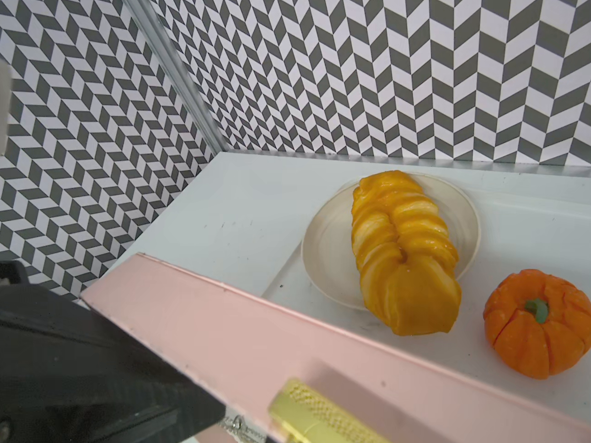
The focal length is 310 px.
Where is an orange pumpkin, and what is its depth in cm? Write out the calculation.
Pixel: (540, 320)
Edge pixels: (503, 360), (574, 286)
Apparent size = sqrt((574 - 503)^2 + (360 - 286)^2) = 103 px
Actual size ≈ 7.6 cm
Distance = focal length * actual size / apparent size = 310 * 7.6 / 103 = 22.9 cm
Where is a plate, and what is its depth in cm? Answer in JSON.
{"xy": [327, 252], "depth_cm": 40.3}
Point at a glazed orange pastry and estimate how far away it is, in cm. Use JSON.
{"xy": [403, 248], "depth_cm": 30.7}
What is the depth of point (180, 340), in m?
0.09
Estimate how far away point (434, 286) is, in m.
0.27
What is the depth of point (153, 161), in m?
0.66
